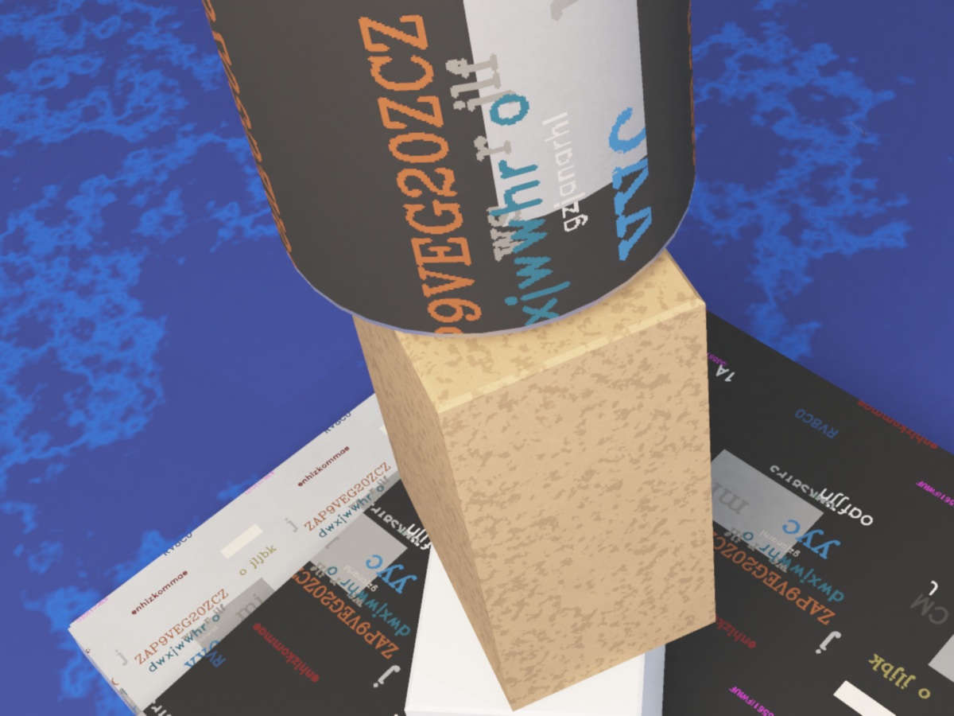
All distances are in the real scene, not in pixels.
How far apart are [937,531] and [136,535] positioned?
0.218 m

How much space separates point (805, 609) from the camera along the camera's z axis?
0.367 m

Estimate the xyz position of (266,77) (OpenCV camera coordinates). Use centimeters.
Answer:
(-2.7, -3.5, 19.8)

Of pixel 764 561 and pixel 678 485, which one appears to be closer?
pixel 678 485

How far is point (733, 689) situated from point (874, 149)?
0.705ft

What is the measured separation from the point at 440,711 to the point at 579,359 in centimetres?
9.9

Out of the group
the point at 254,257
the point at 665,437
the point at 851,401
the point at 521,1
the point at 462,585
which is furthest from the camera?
the point at 254,257

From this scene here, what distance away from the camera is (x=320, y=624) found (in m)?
0.382

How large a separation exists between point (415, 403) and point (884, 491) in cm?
17.9

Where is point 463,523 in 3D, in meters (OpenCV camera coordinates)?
(-0.002, 0.026, 0.248)

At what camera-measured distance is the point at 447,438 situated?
227 mm

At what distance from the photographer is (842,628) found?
1.189ft

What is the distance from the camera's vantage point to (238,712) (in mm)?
369

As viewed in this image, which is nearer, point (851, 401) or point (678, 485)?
point (678, 485)

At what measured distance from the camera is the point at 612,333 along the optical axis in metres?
0.226

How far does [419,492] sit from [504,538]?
0.052 m

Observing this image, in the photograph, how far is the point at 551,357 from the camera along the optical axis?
22.5 cm

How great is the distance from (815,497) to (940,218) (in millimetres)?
134

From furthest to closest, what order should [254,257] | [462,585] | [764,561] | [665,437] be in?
[254,257]
[764,561]
[462,585]
[665,437]

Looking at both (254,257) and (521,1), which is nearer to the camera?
(521,1)

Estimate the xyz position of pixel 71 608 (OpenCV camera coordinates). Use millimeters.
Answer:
(-112, 69, 430)

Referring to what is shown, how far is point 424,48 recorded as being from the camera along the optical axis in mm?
183

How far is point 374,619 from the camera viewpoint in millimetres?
381
